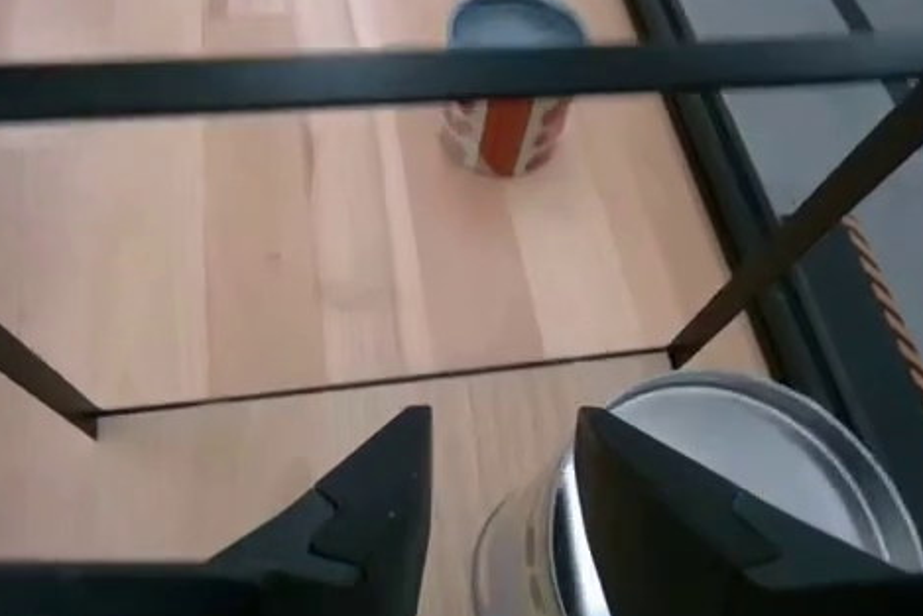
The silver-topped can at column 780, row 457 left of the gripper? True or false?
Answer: False.
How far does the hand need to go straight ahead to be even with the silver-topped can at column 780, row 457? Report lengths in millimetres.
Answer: Roughly 11 mm.
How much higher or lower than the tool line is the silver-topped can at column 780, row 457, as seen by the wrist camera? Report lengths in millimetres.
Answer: 9 mm down.
